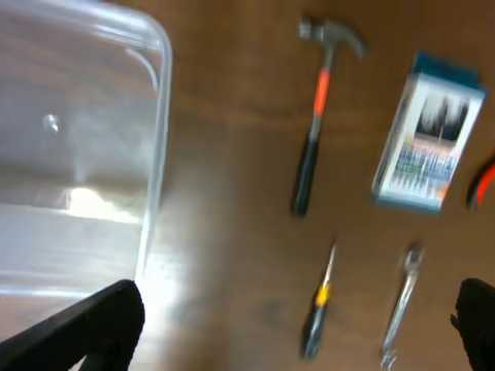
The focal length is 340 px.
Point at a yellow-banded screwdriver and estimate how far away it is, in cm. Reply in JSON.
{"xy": [319, 303], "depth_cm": 37.1}
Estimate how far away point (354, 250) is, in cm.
37.5
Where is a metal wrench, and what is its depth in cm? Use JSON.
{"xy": [401, 303], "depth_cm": 40.2}
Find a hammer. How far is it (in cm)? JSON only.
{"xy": [316, 123], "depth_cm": 31.6}
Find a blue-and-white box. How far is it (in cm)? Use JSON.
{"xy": [428, 134], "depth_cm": 32.5}
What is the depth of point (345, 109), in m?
0.325
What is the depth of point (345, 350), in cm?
41.8
